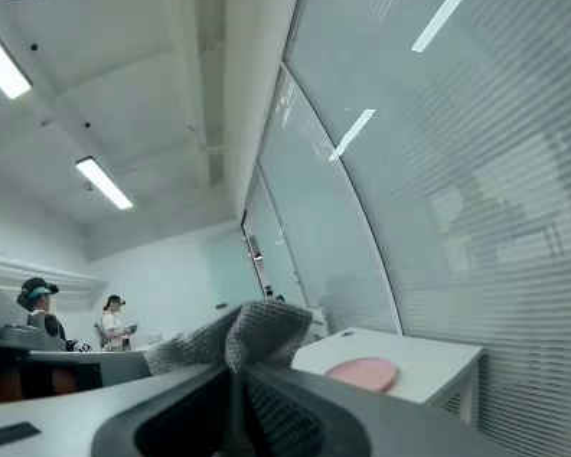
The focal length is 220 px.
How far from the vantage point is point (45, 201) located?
6.977 ft

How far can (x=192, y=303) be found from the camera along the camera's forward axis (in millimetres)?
3333

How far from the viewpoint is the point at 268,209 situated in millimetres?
2270

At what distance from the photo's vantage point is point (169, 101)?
2215mm

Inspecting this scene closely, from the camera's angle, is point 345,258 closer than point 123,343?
Yes

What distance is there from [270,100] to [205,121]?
1.71 m

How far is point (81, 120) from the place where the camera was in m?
1.70

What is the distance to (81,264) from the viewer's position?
2.82 metres

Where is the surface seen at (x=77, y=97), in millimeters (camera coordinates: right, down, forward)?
(-2025, -1453, 1461)

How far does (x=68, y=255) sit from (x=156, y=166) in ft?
7.20

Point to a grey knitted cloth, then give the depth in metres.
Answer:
(241, 336), 0.100 metres

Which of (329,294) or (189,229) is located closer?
(329,294)

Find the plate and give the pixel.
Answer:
(365, 372)

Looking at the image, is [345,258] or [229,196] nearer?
[345,258]

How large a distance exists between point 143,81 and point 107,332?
3428mm

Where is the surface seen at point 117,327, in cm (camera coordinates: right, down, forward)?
(-245.0, 145.6, 240.9)

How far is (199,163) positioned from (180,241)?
4.708 ft

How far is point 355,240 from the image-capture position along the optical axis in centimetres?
110.5

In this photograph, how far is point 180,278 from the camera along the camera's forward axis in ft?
11.23
